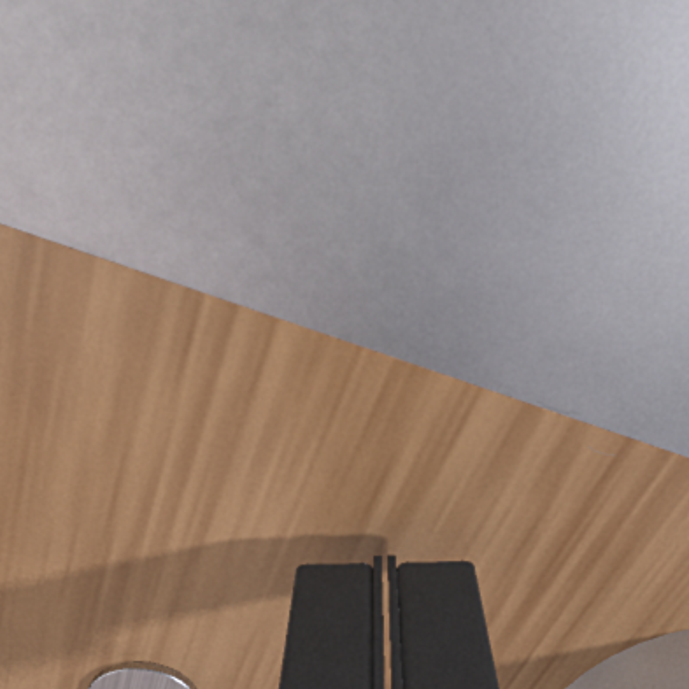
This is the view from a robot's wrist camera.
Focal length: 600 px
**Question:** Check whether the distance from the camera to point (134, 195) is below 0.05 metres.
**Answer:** no

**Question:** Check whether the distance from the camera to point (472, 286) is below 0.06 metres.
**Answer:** no

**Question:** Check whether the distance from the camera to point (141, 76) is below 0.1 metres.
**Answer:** yes

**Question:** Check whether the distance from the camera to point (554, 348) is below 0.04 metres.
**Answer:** no

